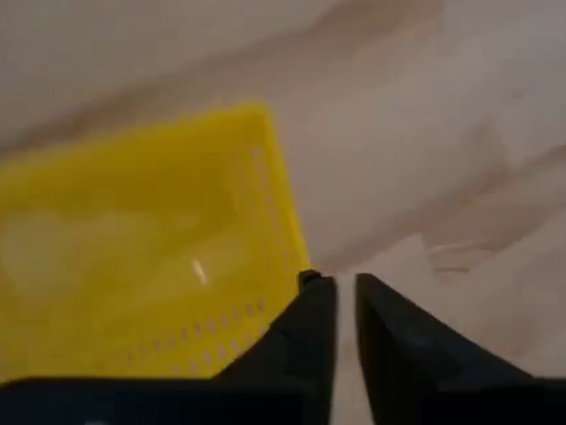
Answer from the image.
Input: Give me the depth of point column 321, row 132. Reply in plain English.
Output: 0.251 meters or so.
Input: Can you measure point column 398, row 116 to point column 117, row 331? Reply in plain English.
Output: approx 0.202 meters
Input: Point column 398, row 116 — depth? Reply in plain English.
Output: Roughly 0.263 meters.
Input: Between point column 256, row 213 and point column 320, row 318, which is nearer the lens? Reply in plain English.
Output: Point column 320, row 318 is closer to the camera.
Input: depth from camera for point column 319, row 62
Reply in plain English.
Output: Somewhere near 0.242 meters.
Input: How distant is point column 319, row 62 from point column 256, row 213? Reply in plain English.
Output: 0.091 meters or so.
